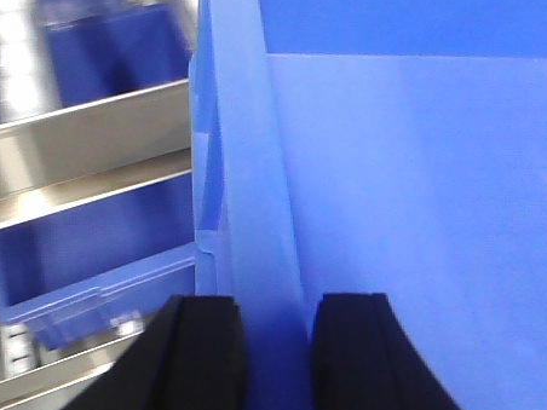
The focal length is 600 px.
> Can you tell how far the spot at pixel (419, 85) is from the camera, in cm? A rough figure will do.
I'd estimate 36 cm.
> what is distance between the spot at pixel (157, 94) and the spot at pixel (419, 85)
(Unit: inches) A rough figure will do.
Around 7 in.
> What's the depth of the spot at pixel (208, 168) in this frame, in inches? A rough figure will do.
Looks like 10 in.
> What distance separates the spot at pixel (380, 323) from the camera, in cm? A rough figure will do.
It's about 10 cm away.
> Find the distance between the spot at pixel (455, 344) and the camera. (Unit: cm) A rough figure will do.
30 cm.
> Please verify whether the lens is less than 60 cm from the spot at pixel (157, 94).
yes
